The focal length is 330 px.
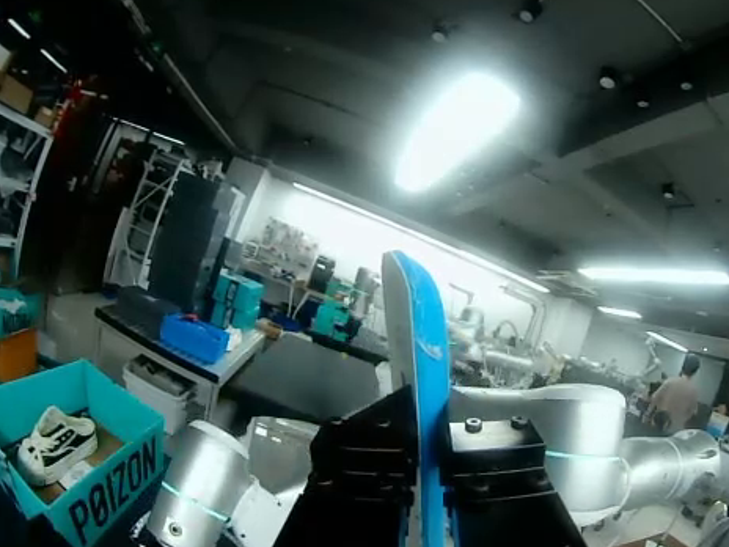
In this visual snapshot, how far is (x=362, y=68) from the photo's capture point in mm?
2110

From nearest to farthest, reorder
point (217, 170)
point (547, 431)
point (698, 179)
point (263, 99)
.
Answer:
point (547, 431)
point (698, 179)
point (263, 99)
point (217, 170)

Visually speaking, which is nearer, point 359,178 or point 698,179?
point 698,179

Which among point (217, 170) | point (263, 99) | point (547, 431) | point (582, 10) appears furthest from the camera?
point (217, 170)

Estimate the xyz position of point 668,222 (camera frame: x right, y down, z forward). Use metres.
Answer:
(2.776, -0.467, 2.087)

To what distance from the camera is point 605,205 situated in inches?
92.56

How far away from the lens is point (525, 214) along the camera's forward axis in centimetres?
338.8

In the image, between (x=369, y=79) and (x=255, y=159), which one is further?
(x=255, y=159)

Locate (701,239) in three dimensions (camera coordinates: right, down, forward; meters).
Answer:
(3.252, -0.312, 1.971)

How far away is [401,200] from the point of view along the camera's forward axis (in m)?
4.086

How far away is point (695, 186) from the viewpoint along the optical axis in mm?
1495

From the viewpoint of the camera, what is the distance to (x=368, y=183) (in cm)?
405.6

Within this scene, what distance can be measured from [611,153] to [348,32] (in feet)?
6.313

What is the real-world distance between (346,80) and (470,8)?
125.3 centimetres

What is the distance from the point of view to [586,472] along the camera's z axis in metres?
0.257

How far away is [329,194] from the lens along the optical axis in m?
4.182

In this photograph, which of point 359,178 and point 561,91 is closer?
point 561,91

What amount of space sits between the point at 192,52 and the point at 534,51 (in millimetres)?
3013

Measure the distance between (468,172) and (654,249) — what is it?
7.339 ft

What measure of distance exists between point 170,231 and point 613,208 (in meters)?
3.373

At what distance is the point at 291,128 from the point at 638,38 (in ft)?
11.007

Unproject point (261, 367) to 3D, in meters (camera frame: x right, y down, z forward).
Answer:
(-0.518, 0.453, 1.539)

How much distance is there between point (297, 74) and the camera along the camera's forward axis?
2.447 m
